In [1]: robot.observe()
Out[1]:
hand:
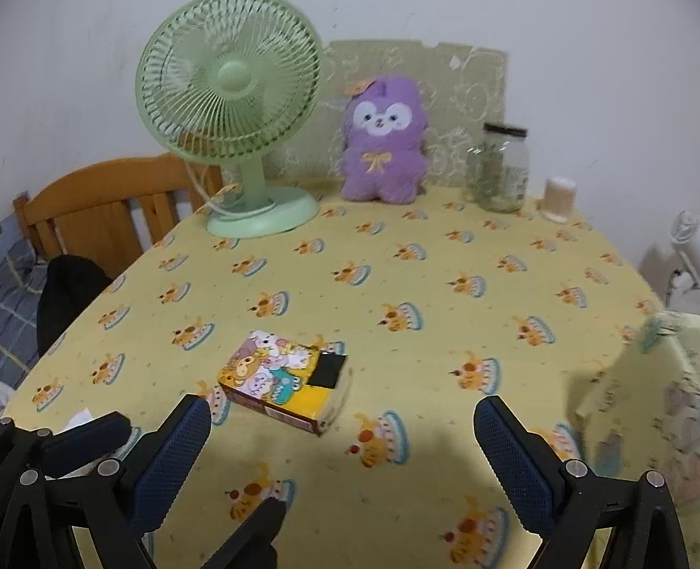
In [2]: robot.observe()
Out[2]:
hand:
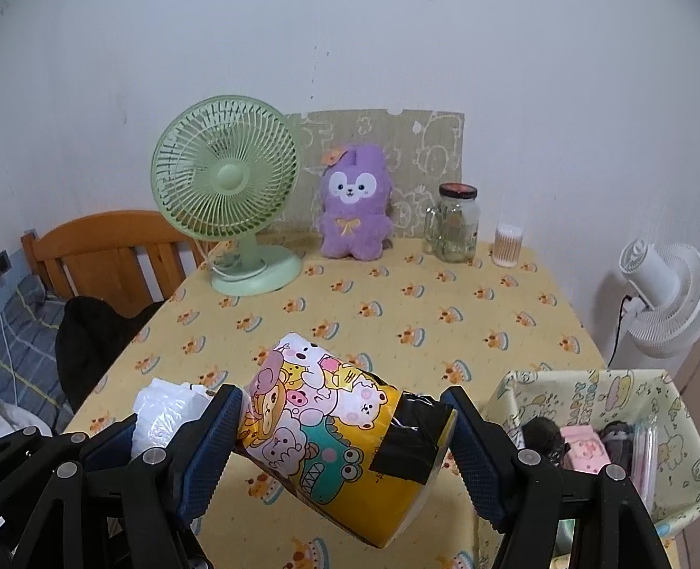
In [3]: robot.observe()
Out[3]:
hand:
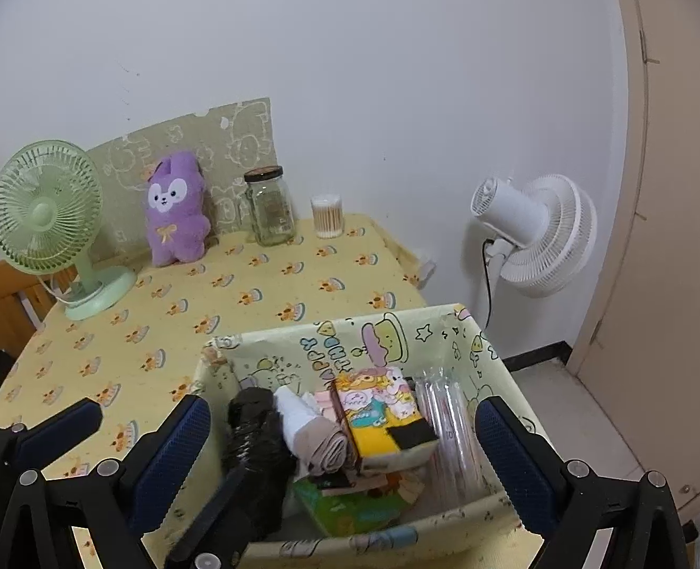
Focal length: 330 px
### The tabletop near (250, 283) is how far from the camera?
Roughly 48.7 centimetres from the viewpoint.

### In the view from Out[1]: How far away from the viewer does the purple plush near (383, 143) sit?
The camera is 46.2 centimetres from the purple plush near (383, 143).

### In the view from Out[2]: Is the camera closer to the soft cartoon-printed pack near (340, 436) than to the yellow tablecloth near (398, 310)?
yes

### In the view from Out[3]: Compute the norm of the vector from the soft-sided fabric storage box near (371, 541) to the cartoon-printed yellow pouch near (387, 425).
Around 8.0 centimetres, point to point.

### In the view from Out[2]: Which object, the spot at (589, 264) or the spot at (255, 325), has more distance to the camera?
I think the spot at (589, 264).

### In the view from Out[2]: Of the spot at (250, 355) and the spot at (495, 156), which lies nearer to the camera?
Looks like the spot at (250, 355).

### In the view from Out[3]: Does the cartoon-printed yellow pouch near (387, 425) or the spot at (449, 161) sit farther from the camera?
I'd go with the spot at (449, 161).

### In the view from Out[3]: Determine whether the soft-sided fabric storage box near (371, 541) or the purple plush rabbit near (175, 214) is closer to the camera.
The soft-sided fabric storage box sits closer.

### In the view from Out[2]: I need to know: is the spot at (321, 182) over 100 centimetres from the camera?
no

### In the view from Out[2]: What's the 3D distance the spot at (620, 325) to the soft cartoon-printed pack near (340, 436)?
It's about 81.4 centimetres.

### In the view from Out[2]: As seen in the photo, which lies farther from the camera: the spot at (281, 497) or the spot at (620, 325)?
The spot at (620, 325) is the more distant one.

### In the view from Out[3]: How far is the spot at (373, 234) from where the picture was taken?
Maybe 60.6 centimetres.

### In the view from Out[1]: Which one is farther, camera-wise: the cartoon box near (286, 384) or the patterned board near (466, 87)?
It would be the patterned board.

